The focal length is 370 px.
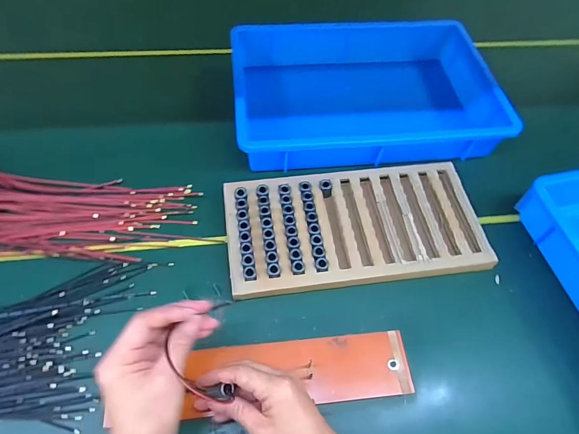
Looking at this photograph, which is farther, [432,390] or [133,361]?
[432,390]

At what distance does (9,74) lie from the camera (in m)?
0.595

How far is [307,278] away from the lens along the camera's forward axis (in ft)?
1.578

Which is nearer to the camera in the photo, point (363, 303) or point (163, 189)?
point (363, 303)

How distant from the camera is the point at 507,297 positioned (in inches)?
19.78

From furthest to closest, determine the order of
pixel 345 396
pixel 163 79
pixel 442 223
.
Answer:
pixel 163 79, pixel 442 223, pixel 345 396

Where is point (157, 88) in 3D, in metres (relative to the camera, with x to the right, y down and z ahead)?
(-0.240, -0.234, 0.677)

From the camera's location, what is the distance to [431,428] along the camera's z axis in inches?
16.56

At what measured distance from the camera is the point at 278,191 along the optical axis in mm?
539

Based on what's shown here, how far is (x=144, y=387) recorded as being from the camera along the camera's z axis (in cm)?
31.9

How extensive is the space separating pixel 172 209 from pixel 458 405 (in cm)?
45.1

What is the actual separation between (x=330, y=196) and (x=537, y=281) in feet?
0.997

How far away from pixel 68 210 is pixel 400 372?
1.637 feet

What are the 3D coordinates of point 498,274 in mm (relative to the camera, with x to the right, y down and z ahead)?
(287, 80, 511)

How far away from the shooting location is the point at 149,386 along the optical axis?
320 millimetres

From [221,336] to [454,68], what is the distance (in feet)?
2.034

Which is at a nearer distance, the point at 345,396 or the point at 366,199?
the point at 345,396

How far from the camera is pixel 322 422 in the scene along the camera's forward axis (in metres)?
0.366

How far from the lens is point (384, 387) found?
43.1 cm

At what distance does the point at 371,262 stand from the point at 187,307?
24.9 centimetres

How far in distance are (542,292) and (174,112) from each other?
0.654 meters

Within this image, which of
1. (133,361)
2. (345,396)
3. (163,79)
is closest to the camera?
(133,361)

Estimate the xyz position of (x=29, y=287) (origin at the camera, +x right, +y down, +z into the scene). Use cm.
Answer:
(-33.3, 9.0, 47.6)
